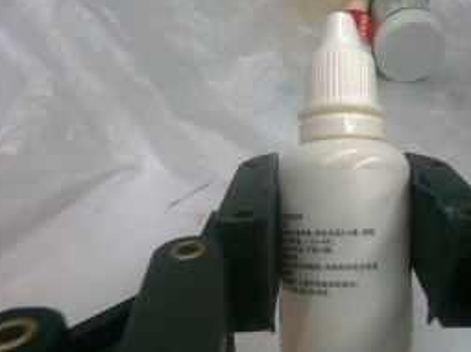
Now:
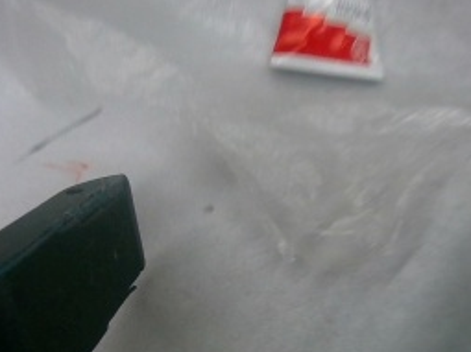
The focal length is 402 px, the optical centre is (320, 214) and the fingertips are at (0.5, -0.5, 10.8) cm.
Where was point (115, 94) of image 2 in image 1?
[219, 174]
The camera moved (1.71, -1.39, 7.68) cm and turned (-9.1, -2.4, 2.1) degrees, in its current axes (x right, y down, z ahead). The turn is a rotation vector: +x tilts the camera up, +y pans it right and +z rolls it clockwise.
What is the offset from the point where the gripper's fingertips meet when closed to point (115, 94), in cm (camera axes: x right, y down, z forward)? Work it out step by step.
Same point in image 1: (219, 174)
Lens distortion: small
Corrected for the turn = (219, 174) rotated by (9.1, 2.4, -2.1) degrees = (232, 112)
Shift in x = 232 − 115 = 117 px
Pixels from centre = 232 − 320 = -88 px
Depth = (focal length × move right − pixels from centre × move ahead) ÷ shift = (402 × 1.71 − (-88) × 7.68) ÷ 117 = (687.42 − (-675.84)) ÷ 117 = 1363.26 ÷ 117 = 11.7 cm
Right of the camera = (x − centre x) × depth ÷ focal length = (115 − 320) × 11.7 ÷ 402 = -6.0 cm
Down from the camera = (y − centre y) × depth ÷ focal length = (94 − 214) × 11.7 ÷ 402 = -3.5 cm
From the fingertips = (right, down, depth) − fingertips = (-6.0, -3.5, 11.7) − (0.5, -0.5, 10.8) = (-6.5, -3.0, 0.9) cm
Is that point where the fingertips would close? no
